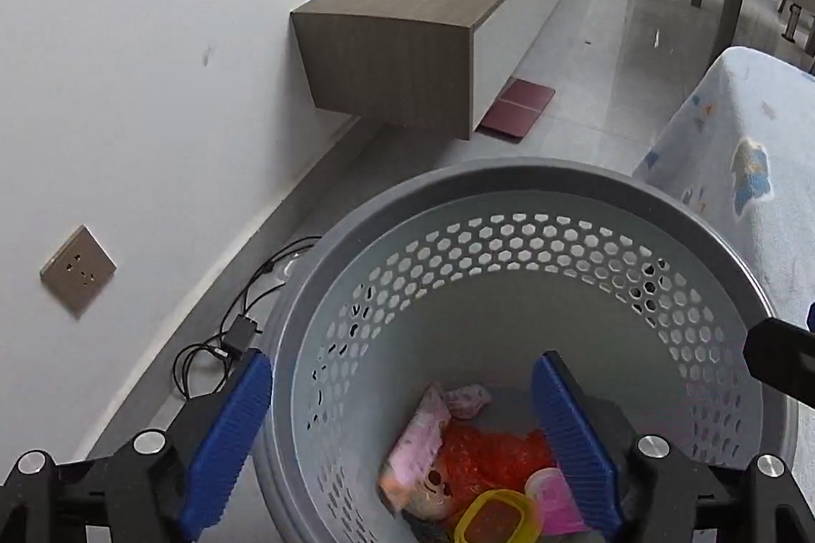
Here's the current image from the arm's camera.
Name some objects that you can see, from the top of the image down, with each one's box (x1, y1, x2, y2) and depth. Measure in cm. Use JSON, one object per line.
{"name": "metal wall socket", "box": [40, 225, 117, 317], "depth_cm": 44.5}
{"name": "black power cable", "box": [171, 235, 321, 400], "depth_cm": 74.8}
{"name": "pink plastic packet", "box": [379, 385, 450, 513], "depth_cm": 32.5}
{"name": "red plastic bag", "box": [436, 420, 555, 512], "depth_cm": 32.8}
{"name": "pink plastic packet", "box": [524, 467, 589, 537], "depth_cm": 28.9}

